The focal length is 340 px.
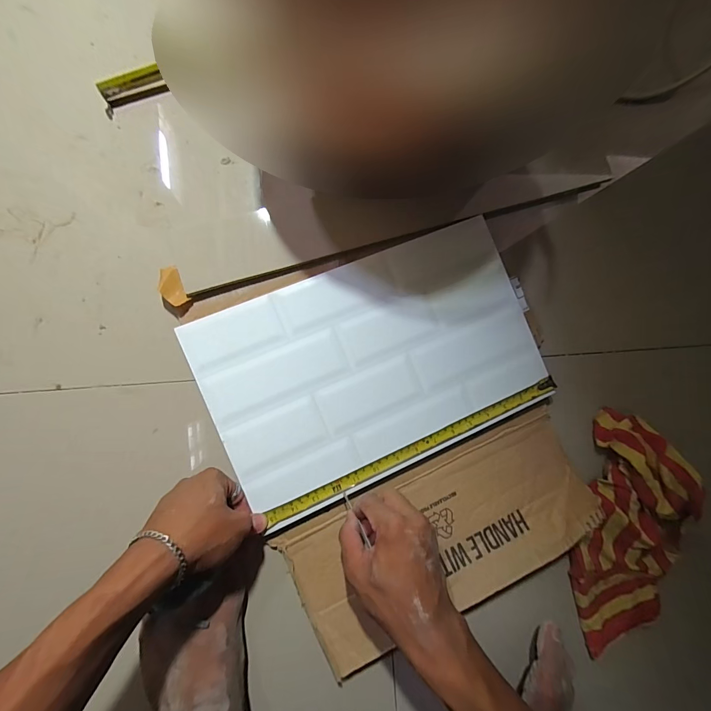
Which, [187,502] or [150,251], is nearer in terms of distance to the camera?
[187,502]

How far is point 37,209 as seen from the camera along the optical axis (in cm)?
38.3

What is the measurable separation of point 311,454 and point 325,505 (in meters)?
0.060

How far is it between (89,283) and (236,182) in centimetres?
20.4

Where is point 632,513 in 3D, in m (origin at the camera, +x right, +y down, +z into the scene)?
(0.357, 0.203, 0.441)

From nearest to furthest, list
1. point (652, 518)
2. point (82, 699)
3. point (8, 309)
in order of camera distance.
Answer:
1. point (82, 699)
2. point (8, 309)
3. point (652, 518)

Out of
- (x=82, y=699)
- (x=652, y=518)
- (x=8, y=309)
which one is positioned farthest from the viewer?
(x=652, y=518)

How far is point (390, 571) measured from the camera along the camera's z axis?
290 millimetres

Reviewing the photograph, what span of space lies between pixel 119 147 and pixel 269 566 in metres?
0.518

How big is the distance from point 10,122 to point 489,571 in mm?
751

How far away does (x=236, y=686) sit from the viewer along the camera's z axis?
0.345m

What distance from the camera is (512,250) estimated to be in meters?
0.466

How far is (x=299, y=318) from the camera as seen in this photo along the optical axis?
0.397 m

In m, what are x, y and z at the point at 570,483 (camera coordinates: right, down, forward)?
(0.274, 0.163, 0.435)

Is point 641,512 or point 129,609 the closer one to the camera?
point 129,609

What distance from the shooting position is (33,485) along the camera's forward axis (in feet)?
1.276

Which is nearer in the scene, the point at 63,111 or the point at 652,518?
the point at 63,111

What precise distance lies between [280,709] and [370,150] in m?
0.657

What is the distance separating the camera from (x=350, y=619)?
0.388 meters

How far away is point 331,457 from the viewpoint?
0.395 m

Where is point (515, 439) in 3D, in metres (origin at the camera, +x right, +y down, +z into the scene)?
(0.210, 0.110, 0.450)

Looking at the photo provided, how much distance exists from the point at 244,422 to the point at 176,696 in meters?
0.261

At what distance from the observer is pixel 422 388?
41.7 centimetres
